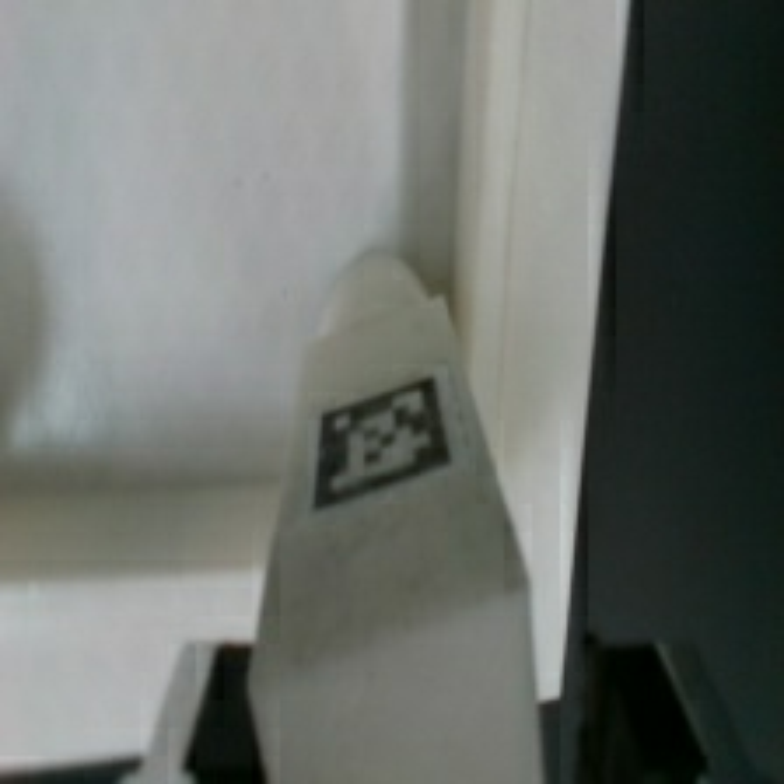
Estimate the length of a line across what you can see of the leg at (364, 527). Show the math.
Actual span ≈ 2.9 cm
Endpoints: (277, 534), (504, 517)
Apparent span = √((504 - 277)² + (534 - 517)²) = 228 px
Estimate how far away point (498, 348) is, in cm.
12.2
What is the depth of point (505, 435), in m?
0.127
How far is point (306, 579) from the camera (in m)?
0.066
